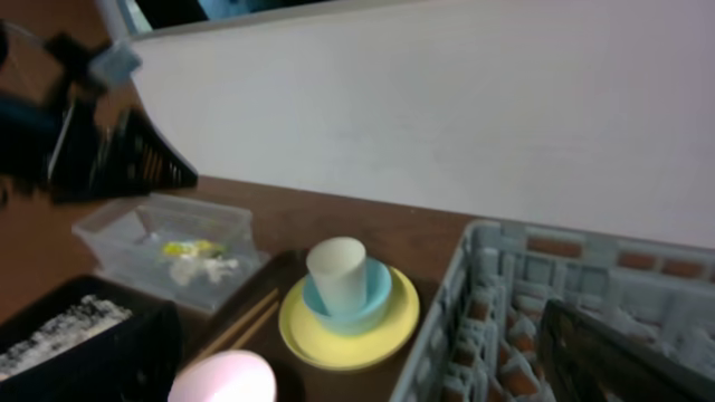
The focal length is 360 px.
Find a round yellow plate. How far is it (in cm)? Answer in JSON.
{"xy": [336, 352], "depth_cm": 43.8}
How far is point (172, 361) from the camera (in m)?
0.087
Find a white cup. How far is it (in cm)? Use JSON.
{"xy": [336, 257], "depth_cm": 47.9}
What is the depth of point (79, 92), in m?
0.281
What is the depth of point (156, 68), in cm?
89.1
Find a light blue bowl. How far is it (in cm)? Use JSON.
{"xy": [353, 324], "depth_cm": 43.0}
